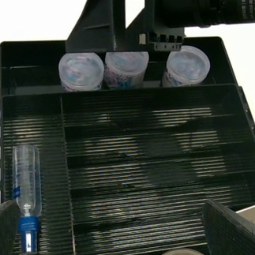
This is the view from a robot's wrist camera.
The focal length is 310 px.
Prompt: Should you shift left or right to be lined up with the blue-capped tube at <26, 188>?
A: left
B: right
Response: A

Prompt: Along the line the hand is pointing, how far ahead of the fingertips does the blue-capped tube at <26, 188> lie?
A: 142 mm
B: 288 mm
Response: A

